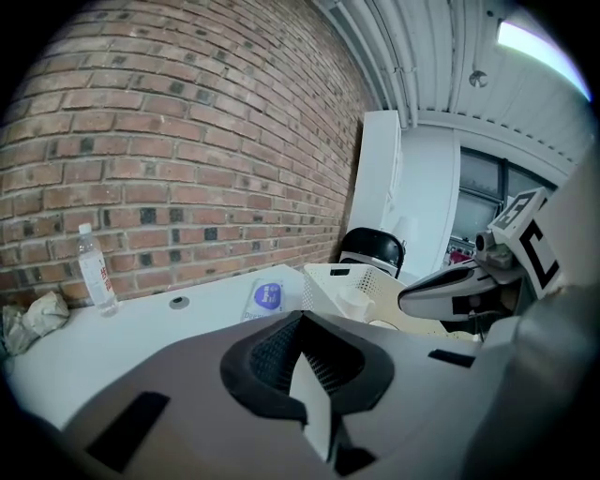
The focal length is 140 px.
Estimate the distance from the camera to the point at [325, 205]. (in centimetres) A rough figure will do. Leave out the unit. 86
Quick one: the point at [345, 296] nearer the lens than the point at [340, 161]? Yes
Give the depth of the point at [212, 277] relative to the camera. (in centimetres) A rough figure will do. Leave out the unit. 44
